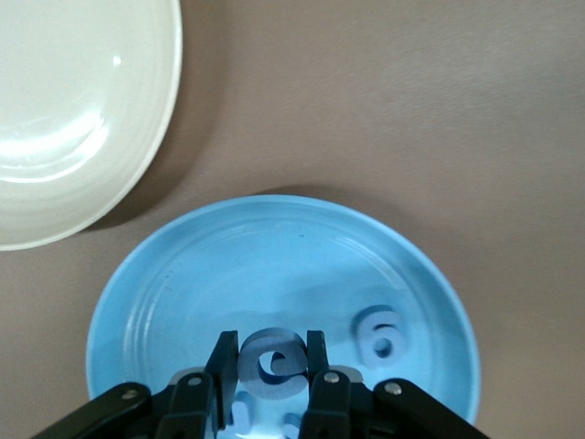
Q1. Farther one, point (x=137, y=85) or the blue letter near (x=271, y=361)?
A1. point (x=137, y=85)

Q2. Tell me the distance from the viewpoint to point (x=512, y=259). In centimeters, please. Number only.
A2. 18.7

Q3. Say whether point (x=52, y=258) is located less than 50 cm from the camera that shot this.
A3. Yep

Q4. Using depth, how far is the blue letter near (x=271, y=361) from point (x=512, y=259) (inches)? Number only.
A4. 5.4

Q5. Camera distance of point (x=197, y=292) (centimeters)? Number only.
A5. 19.5

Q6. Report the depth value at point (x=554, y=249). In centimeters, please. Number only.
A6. 18.5

